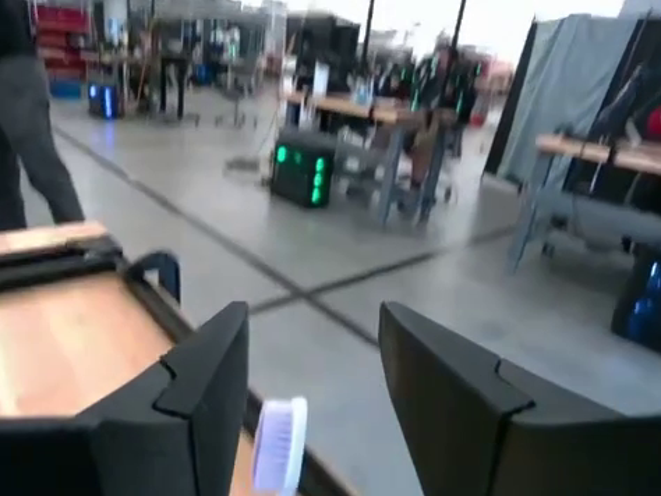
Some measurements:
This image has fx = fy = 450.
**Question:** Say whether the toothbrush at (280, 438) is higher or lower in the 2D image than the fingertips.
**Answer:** lower

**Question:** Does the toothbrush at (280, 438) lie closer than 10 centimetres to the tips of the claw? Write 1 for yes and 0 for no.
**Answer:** 1

